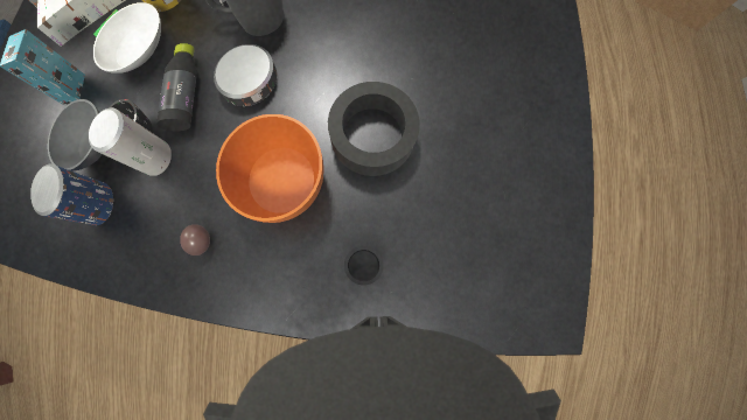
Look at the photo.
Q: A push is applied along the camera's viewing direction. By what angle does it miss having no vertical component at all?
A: Approximately 82°
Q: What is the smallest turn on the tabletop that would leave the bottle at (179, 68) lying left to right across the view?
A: Approximately 88°
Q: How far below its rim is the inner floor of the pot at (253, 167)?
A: Approximately 7.3 centimetres
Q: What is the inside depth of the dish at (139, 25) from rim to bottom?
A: Approximately 3.9 centimetres
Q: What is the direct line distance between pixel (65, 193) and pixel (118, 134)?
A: Approximately 11.3 centimetres
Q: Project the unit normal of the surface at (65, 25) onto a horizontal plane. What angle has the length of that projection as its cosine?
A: Approximately 0°
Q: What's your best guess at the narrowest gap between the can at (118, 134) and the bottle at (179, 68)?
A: Approximately 1.3 centimetres
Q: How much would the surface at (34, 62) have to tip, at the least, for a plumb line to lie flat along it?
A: Approximately 0°
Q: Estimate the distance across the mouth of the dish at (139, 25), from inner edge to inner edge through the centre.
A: Approximately 12.3 centimetres
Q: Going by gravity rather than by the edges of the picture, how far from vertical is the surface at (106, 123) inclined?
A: Approximately 90°
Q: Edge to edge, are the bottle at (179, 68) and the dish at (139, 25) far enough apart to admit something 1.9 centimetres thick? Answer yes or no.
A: Yes
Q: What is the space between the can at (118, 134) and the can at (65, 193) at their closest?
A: Approximately 6.2 centimetres
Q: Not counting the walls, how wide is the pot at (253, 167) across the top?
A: Approximately 11.6 centimetres
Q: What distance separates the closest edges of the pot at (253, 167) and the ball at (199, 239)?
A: Approximately 5.9 centimetres
